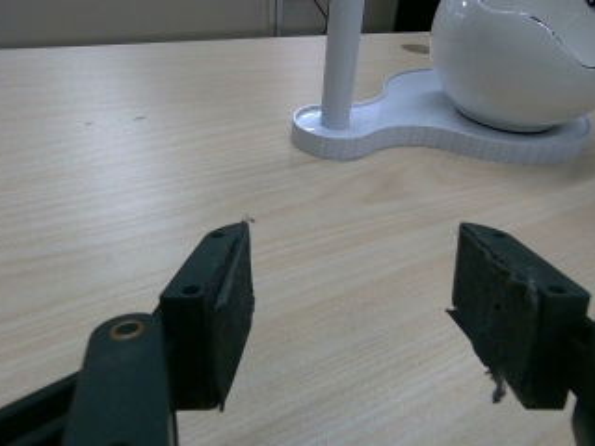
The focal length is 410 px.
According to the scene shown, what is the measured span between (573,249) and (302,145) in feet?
0.555

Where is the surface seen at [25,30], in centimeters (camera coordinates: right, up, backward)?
(-86.8, 61.5, -133.6)

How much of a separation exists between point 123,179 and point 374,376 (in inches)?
6.81

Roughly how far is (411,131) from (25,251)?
234mm

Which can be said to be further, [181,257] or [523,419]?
[181,257]

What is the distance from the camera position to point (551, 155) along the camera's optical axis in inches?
10.75

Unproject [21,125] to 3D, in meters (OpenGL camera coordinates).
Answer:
(-0.182, 0.064, -0.276)

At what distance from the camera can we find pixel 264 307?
0.532ft

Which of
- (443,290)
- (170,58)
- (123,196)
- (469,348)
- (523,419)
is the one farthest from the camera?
(170,58)

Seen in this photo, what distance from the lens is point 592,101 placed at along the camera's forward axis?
244mm

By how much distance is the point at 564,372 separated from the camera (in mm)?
67

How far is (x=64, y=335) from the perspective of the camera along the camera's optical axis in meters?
0.148

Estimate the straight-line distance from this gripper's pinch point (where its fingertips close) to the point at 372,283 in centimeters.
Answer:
6.7

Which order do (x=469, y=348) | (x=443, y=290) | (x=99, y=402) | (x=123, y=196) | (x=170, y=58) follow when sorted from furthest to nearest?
(x=170, y=58), (x=123, y=196), (x=443, y=290), (x=469, y=348), (x=99, y=402)

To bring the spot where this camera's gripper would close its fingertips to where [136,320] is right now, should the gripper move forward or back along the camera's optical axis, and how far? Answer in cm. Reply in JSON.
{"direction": "back", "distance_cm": 4.2}

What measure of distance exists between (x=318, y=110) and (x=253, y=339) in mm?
193

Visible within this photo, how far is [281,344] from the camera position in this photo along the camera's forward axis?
0.149 metres

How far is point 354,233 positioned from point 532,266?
130 millimetres

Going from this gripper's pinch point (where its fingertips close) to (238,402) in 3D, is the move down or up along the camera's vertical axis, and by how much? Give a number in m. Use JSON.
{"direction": "down", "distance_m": 0.050}

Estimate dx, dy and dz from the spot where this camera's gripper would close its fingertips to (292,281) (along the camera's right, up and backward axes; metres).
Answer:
(-0.018, -0.018, -0.061)

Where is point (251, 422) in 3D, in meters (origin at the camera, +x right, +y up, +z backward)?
(-0.014, -0.062, -0.125)

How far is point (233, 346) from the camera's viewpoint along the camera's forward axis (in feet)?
0.272

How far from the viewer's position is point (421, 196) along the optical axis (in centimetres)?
23.4

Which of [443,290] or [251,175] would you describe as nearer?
[443,290]

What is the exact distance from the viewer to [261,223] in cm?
20.5

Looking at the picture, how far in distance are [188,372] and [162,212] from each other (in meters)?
0.147

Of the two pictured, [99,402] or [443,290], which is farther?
[443,290]
